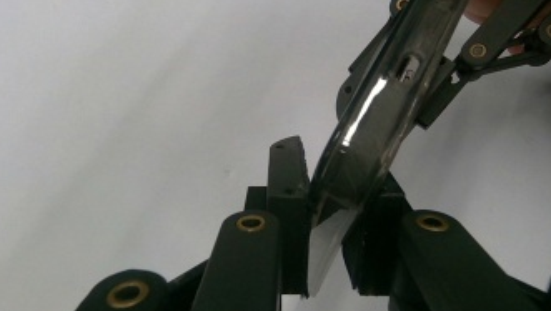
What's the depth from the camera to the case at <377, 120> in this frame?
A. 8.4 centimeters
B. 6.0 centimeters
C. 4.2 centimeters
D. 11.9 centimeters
A.
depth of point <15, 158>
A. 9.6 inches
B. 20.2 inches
A.
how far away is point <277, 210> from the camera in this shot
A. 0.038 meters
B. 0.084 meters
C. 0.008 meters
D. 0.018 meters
B.
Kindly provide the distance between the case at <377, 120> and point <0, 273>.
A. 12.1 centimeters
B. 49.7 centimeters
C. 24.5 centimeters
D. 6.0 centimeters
C.
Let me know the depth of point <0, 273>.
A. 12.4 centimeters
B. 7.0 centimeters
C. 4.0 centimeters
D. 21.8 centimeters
D.
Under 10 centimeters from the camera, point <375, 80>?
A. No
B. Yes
B.
